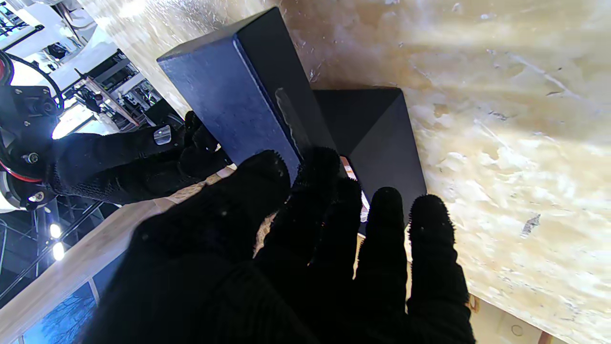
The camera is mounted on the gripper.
Q: i need the depth for the box seen at (382, 134)
Use millimetres.
A: 190 mm
Q: i need the depth for the lid seen at (248, 90)
Use millimetres.
A: 128 mm
Q: i need the depth for the surface at (461, 116)
Use millimetres.
A: 182 mm
Q: i need the depth for the surface at (195, 233)
Use millimetres.
A: 64 mm
Q: i need the depth for the surface at (422, 58)
Use millimetres.
A: 170 mm
